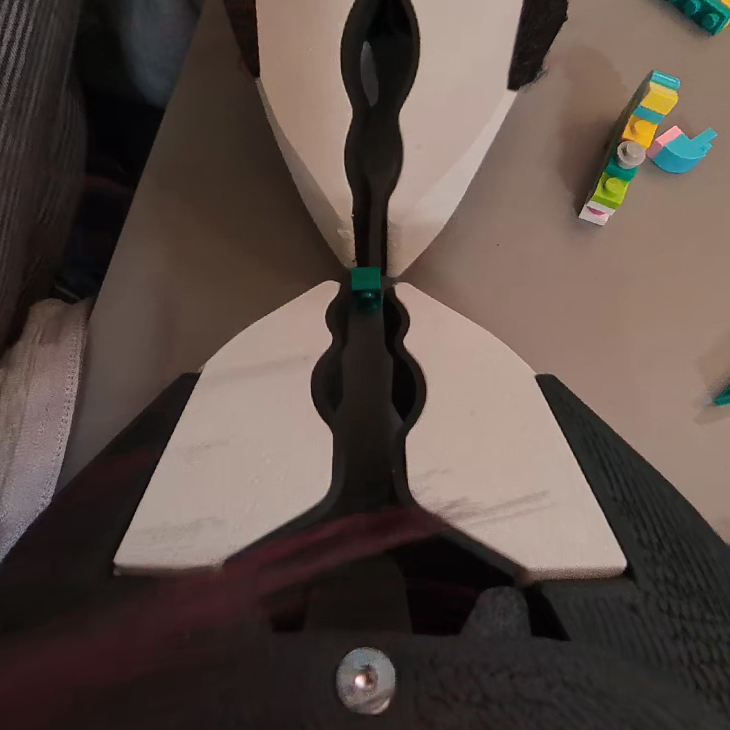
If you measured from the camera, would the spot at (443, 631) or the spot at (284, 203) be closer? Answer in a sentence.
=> The spot at (443, 631) is the nearer one.
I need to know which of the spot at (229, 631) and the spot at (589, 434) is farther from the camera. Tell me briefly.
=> the spot at (589, 434)
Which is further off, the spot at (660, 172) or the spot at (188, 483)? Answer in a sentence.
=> My answer is the spot at (660, 172).
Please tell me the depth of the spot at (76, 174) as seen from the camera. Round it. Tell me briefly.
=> Somewhere near 9 in.
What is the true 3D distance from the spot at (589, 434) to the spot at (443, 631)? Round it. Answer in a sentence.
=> It comes to 3 in.
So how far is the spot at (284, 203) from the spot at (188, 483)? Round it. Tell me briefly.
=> Straight line: 4 in.
